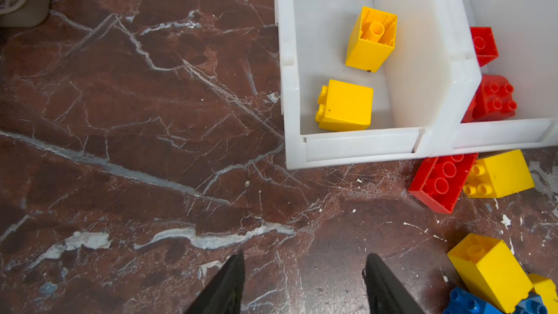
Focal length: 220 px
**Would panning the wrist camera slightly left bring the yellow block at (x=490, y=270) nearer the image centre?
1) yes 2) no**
2)

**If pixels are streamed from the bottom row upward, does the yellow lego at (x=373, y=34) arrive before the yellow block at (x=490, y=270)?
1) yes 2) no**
2)

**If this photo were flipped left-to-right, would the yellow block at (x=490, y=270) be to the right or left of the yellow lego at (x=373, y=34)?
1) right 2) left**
2)

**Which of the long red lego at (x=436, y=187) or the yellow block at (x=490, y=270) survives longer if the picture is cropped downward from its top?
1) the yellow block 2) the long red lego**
1)

